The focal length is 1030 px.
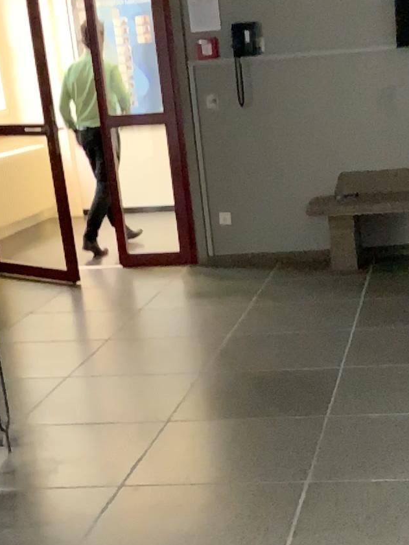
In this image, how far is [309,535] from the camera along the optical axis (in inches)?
125

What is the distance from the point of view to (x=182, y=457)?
155 inches

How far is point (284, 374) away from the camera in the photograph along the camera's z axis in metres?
4.77

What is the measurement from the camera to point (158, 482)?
373 centimetres
